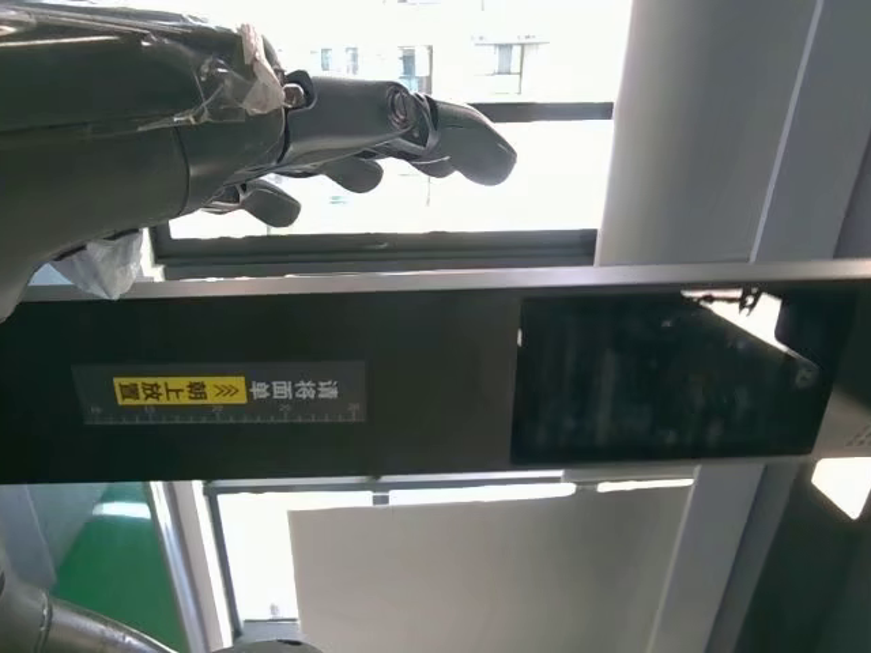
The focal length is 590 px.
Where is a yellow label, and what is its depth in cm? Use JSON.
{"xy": [142, 391], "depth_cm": 41.7}
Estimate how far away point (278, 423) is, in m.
0.427
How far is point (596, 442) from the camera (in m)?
0.439
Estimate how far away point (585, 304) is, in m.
0.402
